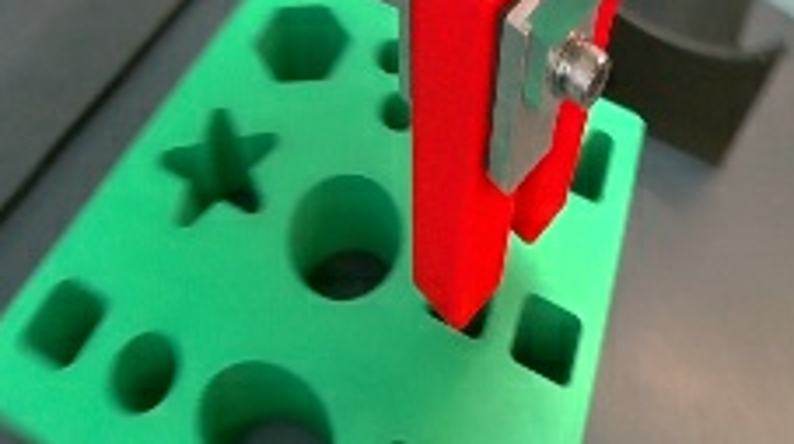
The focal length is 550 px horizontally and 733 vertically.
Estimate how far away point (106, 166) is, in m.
0.32
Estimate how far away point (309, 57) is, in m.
0.34
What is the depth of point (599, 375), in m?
0.28
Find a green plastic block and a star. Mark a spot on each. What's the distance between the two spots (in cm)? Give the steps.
Green plastic block: at (236, 344), depth ≈ 22.4 cm
Star: at (218, 166), depth ≈ 28.8 cm
Difference in the image plane ≈ 6.8 cm
Depth difference = 28.8 − 22.4 = 6.4 cm
Total distance = √(difference in the image plane² + depth difference²) = √(6.8² + 6.4²) = 9.3 cm
